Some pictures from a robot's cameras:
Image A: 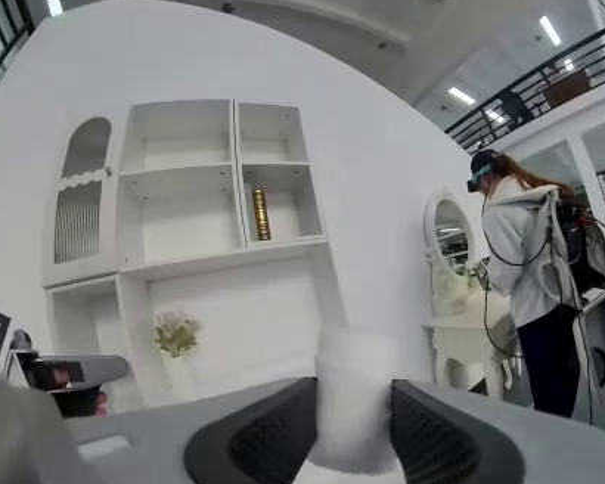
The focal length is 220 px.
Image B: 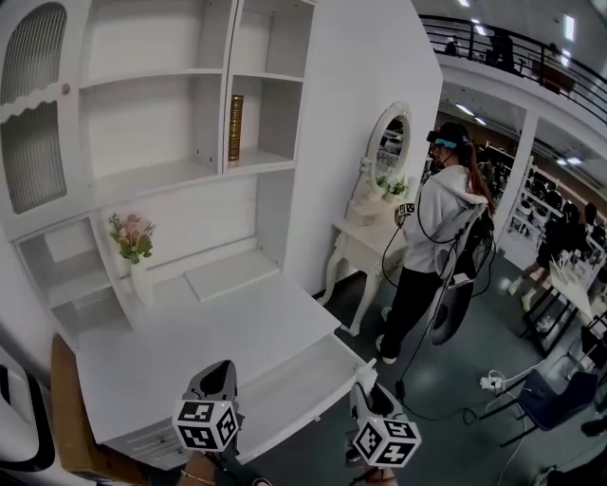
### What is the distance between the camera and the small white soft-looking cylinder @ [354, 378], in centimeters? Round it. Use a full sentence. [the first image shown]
The distance between the lens and the small white soft-looking cylinder @ [354, 378] is 9 centimeters.

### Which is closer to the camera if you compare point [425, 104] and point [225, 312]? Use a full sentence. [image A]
Looking at point [425, 104] and point [225, 312], what sits nearer the lens is point [225, 312].

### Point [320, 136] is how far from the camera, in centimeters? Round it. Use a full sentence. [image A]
The range from the camera to point [320, 136] is 123 centimeters.

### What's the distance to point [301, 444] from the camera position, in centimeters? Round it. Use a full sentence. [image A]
Point [301, 444] sits 8 centimeters from the camera.

